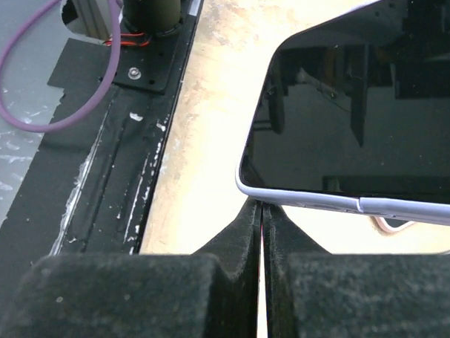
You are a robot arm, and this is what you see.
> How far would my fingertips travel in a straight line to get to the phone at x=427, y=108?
It's 0.082m.
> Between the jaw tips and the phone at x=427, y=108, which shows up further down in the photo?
In the photo, the jaw tips appear further down.
